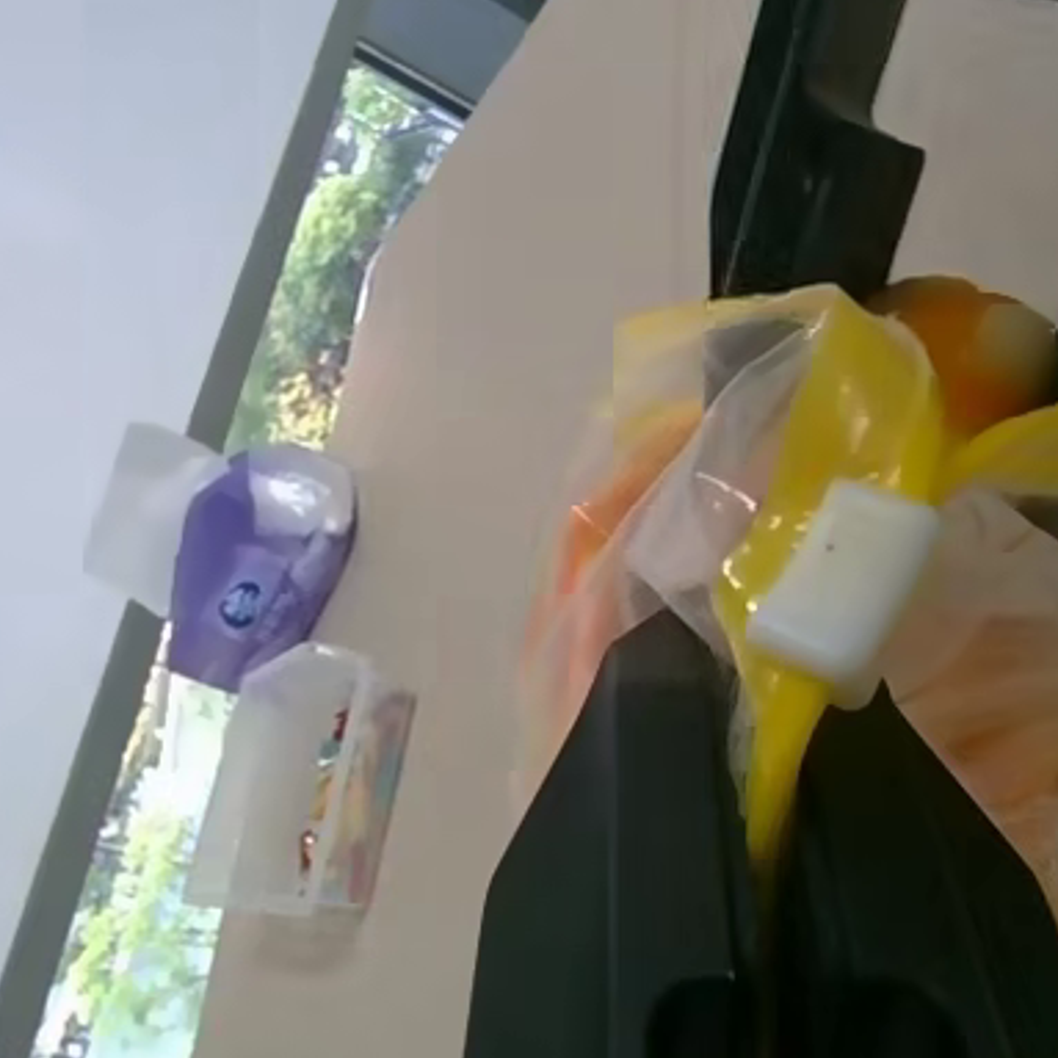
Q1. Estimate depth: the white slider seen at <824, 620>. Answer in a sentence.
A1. The range from the camera to the white slider seen at <824, 620> is 69mm.

